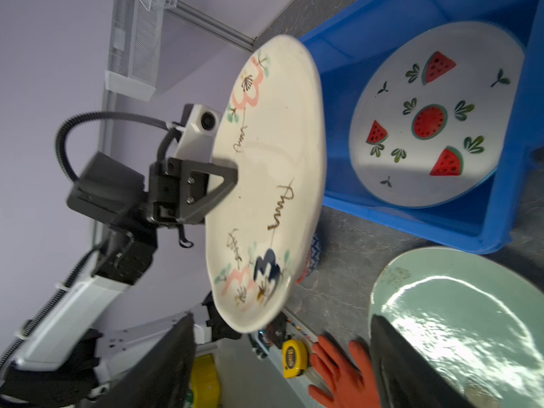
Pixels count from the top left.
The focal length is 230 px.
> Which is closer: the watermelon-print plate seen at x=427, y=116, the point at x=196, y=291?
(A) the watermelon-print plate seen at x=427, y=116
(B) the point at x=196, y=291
(A)
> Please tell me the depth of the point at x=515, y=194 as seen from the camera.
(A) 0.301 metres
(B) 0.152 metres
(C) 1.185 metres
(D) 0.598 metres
(B)
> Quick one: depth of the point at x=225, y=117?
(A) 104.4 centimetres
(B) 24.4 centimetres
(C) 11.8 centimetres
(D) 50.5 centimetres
(B)
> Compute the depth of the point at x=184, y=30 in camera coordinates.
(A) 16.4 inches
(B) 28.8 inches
(B)
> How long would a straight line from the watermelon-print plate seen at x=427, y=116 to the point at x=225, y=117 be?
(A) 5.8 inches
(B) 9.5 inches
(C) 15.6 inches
(B)
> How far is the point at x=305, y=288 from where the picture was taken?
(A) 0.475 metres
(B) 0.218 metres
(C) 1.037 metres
(A)
